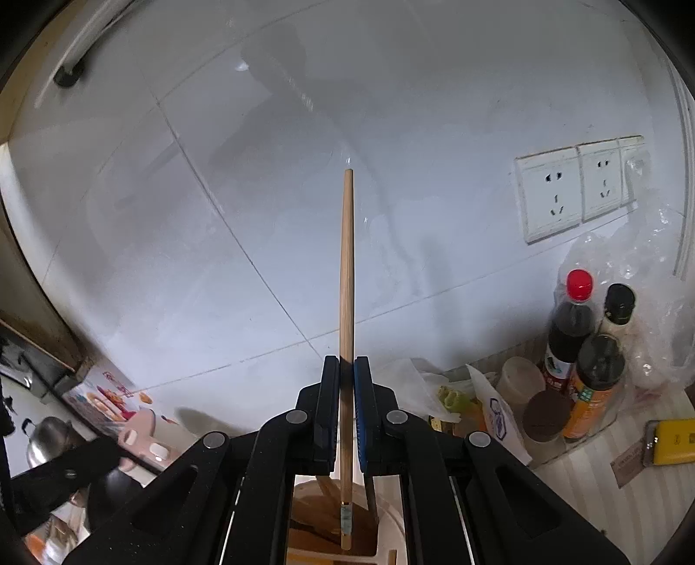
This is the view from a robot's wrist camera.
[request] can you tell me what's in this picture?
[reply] a black two-fingered gripper holds a thin wooden stick upright over a container on a cluttered kitchen counter, with bottles, plastic bags and wall sockets against a pale tiled wall.
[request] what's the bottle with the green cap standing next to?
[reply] no green cap, they're red and black
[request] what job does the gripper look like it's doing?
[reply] moving a wooden stick into or out of a holder
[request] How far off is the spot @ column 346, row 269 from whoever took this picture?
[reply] 5.4 in or so.
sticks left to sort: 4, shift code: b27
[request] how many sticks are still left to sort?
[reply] there are 4 sticks left to sort.
